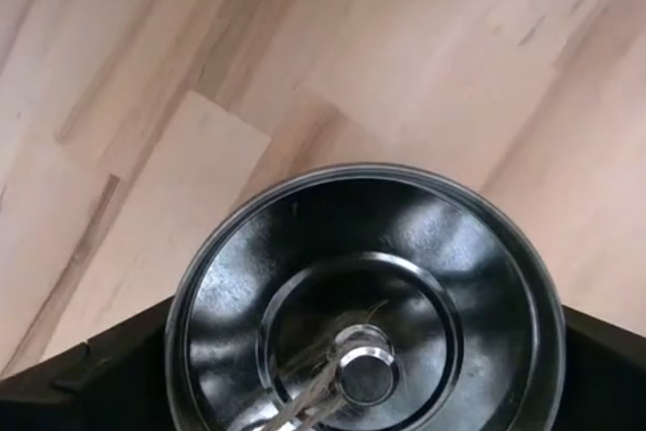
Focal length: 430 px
> If I'm looking through this camera, how far away is the grey tin near [363, 330]? Measure in centimeters.
Judging by eye, the grey tin near [363, 330] is 8.4 cm from the camera.
